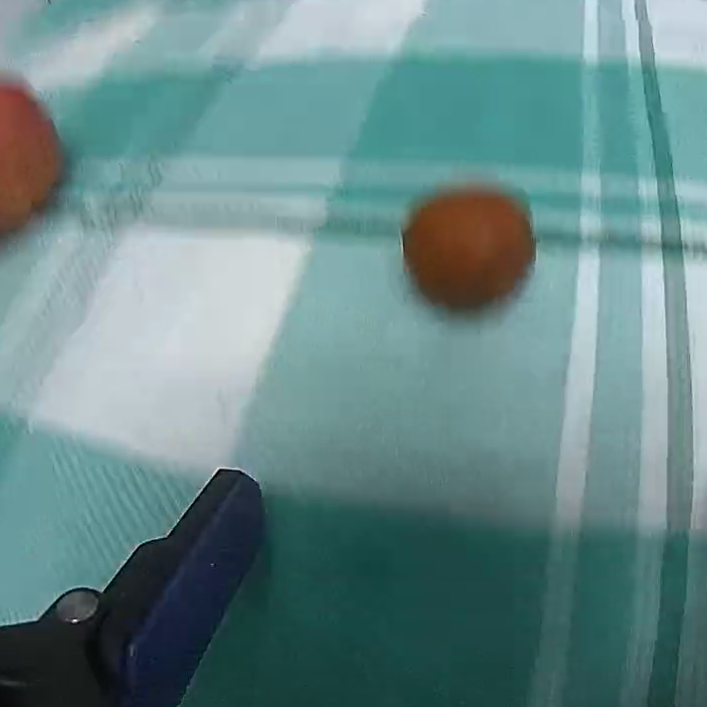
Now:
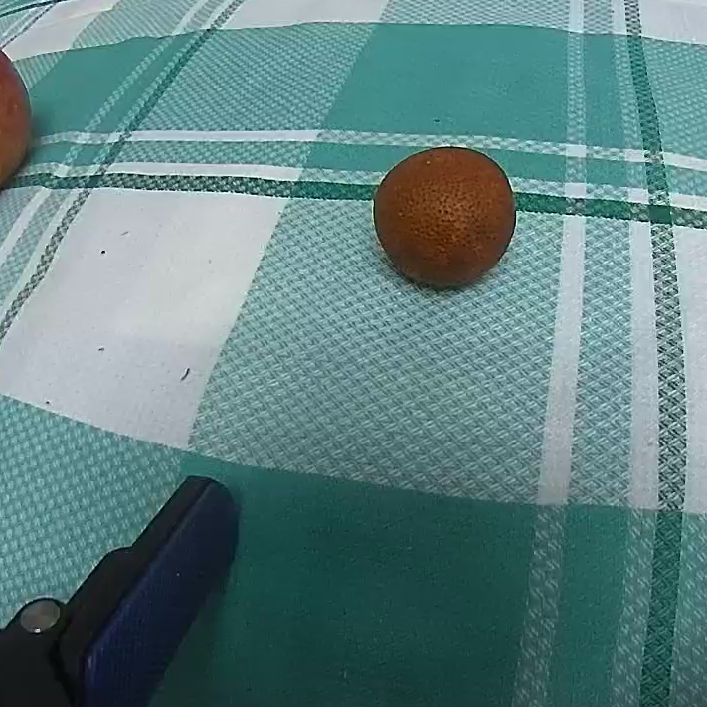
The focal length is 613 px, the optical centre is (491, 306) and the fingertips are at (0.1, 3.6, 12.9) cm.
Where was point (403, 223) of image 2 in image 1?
[426, 255]
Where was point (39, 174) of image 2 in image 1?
[71, 207]
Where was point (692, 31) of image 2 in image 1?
[705, 55]
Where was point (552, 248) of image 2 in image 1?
[568, 277]
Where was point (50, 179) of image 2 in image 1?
[81, 212]
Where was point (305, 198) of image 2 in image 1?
[333, 228]
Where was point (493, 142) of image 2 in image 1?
[512, 171]
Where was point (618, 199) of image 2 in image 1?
[631, 226]
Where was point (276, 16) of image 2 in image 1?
[298, 47]
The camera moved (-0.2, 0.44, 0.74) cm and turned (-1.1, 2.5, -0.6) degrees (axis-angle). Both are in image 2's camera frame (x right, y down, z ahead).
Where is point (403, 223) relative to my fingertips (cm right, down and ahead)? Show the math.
Match in image 1: (426, 255)
Lens distortion: too large to triangulate
Estimated depth ≈ 12.7 cm
Right of the camera = (x - centre x) · depth / focal length = (403 - 491) · 12.7 / 613 = -1.8 cm
Down from the camera = (y - centre y) · depth / focal length = (223 - 306) · 12.7 / 613 = -1.7 cm
From the fingertips = (right, down, depth) - fingertips = (-1.8, -1.7, 12.7) - (0.1, 3.6, 12.9) = (-1.9, -5.3, -0.2) cm
If I closed now, would that point be between the fingertips? no
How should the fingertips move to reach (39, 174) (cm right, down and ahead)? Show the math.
Match in image 1: (71, 207)
Lens distortion: too large to triangulate
Estimated depth ≈ 17.4 cm
Right of the camera ≈ -16.4 cm
Down from the camera ≈ -4.8 cm
From the fingertips = (right, down, depth) - fingertips = (-16.4, -4.8, 17.4) - (0.1, 3.6, 12.9) = (-16.5, -8.4, 4.5) cm
If I closed now, would that point be between the fingertips? no
